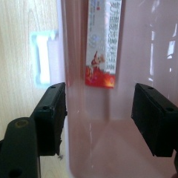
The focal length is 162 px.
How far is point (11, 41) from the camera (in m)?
0.231
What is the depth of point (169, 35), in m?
0.219
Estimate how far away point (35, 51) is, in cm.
23.3
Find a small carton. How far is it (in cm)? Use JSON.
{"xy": [101, 44], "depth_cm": 20.9}
